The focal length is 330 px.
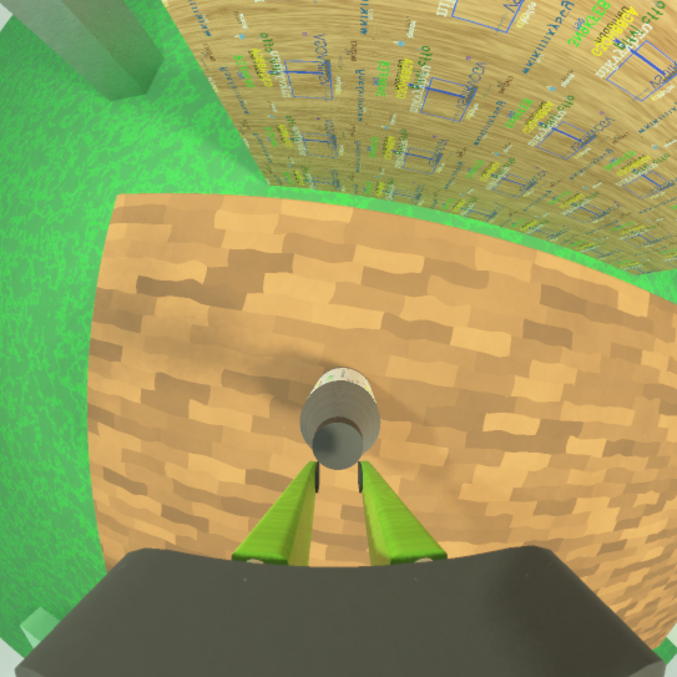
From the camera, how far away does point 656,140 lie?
32.5 cm

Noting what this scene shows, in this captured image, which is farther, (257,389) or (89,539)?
(89,539)

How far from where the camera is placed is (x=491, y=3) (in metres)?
0.233

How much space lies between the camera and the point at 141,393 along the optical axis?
0.358 meters

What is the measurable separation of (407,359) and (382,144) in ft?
1.909

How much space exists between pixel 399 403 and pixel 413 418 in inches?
0.91

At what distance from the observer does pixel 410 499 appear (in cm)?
35.0

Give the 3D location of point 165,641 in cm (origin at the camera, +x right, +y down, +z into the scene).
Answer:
(-2.3, 4.0, 2.7)

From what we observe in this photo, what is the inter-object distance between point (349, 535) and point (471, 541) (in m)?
0.160

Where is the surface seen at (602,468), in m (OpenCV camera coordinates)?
(0.373, 0.182, 0.340)

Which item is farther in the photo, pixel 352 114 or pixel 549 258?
pixel 352 114

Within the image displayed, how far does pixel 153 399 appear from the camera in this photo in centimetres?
35.7

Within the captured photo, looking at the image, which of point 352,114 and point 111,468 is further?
point 352,114

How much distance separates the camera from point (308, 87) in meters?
0.505

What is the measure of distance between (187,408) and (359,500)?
0.226 m

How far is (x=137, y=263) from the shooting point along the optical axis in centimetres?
35.4

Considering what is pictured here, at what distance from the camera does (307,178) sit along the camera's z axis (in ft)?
3.114
